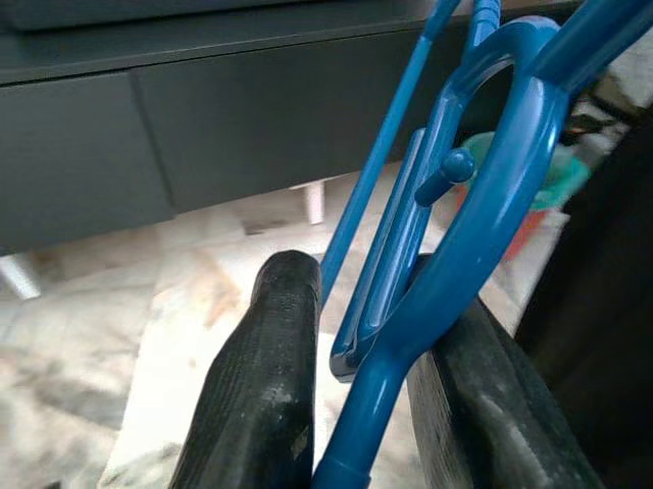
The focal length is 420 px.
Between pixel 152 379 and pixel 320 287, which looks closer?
pixel 320 287

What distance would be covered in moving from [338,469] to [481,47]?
3.67 inches

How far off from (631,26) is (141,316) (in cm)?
100.3

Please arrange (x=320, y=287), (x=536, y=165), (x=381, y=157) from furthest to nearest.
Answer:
(x=381, y=157), (x=320, y=287), (x=536, y=165)

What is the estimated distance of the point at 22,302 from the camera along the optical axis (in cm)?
94.0

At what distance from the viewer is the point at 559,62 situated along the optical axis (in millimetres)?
62

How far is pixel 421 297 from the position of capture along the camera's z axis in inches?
2.46

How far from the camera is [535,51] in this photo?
6.6 centimetres

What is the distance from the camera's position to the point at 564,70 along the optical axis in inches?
2.43

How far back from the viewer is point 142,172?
0.77m

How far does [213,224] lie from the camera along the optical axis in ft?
3.69

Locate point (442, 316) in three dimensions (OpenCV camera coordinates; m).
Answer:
(0.017, 0.011, 0.062)

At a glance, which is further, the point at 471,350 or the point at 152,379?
the point at 152,379

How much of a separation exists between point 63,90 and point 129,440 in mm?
610

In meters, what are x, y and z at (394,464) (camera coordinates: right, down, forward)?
(0.113, 0.386, 0.718)

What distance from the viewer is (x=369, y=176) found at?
0.18m

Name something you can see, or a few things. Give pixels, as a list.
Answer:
- blue hanger [480, 205]

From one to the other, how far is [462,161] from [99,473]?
2.843ft
